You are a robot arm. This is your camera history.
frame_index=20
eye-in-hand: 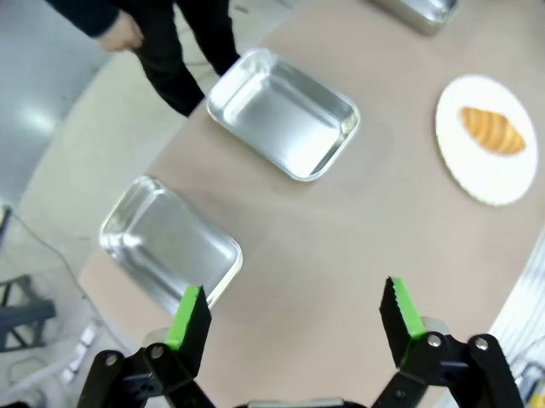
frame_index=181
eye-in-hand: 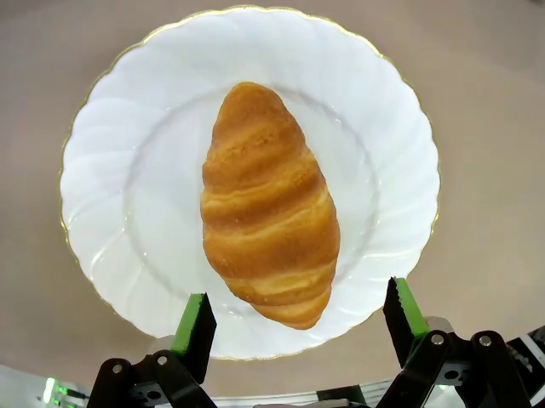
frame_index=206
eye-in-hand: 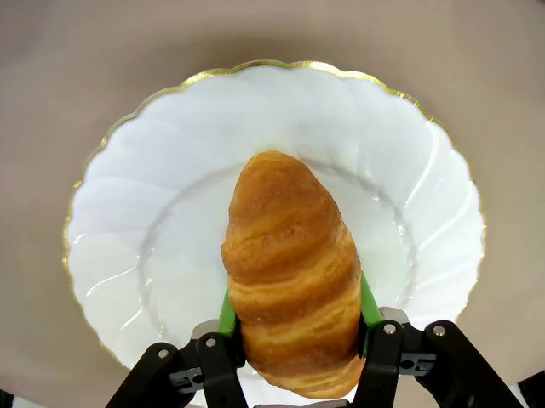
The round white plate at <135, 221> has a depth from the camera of 13 cm.
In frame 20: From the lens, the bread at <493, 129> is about 39 cm away.
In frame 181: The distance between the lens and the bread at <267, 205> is 13 cm.
